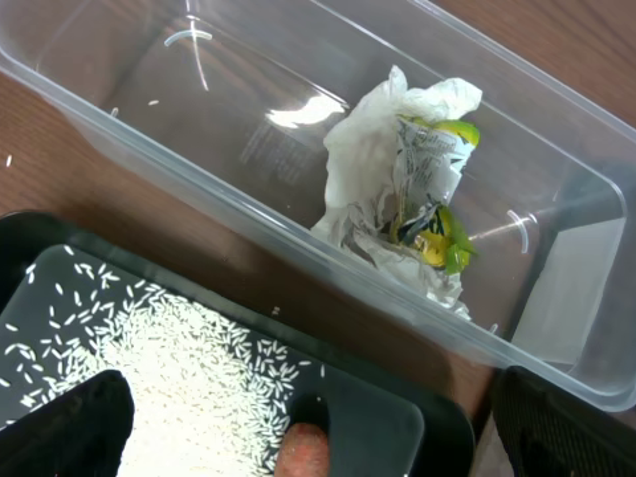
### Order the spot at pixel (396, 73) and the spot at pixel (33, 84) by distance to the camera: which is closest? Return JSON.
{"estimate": "spot at pixel (33, 84)"}

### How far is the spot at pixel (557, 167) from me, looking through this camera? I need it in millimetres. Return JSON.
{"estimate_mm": 254}

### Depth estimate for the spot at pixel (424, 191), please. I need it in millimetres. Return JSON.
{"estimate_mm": 252}

